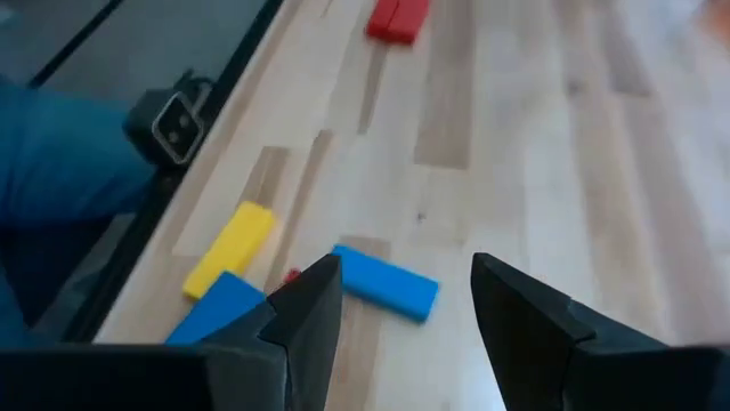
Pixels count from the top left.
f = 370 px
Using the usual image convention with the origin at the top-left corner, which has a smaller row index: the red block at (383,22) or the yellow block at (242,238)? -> The red block
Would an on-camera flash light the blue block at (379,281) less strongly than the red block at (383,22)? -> No
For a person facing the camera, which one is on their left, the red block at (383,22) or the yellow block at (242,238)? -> The red block
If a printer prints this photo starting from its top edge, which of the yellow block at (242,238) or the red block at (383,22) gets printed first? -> The red block
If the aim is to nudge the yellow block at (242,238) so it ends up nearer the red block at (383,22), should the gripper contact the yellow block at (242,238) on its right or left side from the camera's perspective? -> Left
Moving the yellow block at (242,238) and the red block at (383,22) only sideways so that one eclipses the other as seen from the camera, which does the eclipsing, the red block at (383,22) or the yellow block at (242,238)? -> The yellow block
